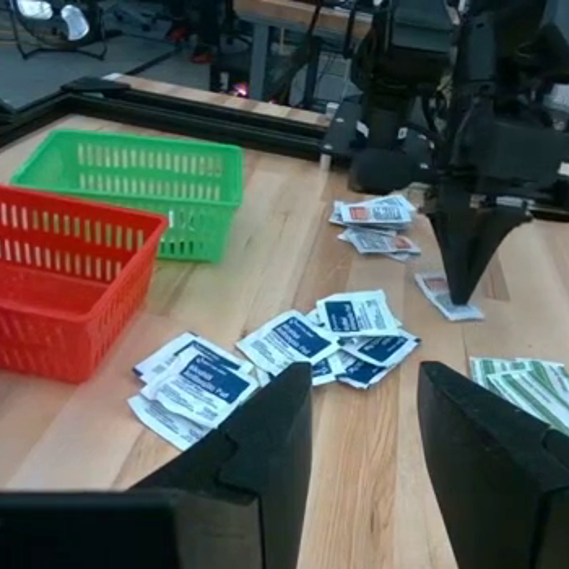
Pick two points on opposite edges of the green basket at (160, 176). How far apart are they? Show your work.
Actual size ≈ 15.1 cm
Edge pixels: (13, 180), (236, 206)
Size in pixels = √((236 − 13)² + (206 − 180)²) = 225 px
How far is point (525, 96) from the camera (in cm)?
33.9
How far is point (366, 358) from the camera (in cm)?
33.2
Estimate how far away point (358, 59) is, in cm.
53.4
